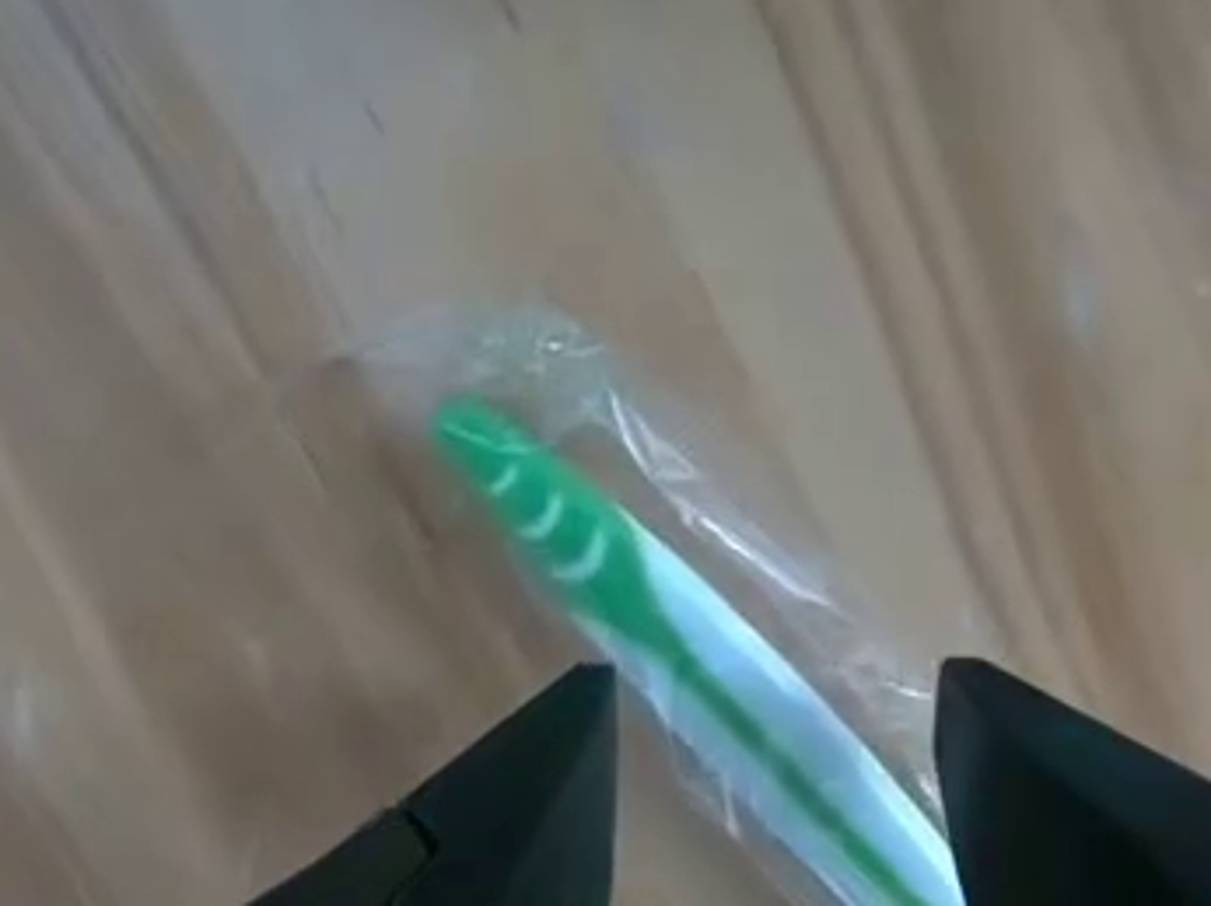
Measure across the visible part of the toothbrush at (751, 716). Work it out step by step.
Physical span ≈ 1.3 cm
Opposite edges: (700, 764), (796, 676)
Span in pixels = √((796 - 700)² + (764 - 676)²) = 130 px
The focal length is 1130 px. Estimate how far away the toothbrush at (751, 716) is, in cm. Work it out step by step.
Distance = focal length · physical span / span in pixels = 1130 · 1.3 / 130 = 11.3 cm
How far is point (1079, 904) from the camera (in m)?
0.076
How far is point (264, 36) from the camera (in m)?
0.105
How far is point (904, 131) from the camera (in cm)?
11.1
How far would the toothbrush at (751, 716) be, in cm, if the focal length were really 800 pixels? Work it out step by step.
Distance = focal length · physical span / span in pixels = 800 · 1.3 / 130 = 8.0 cm
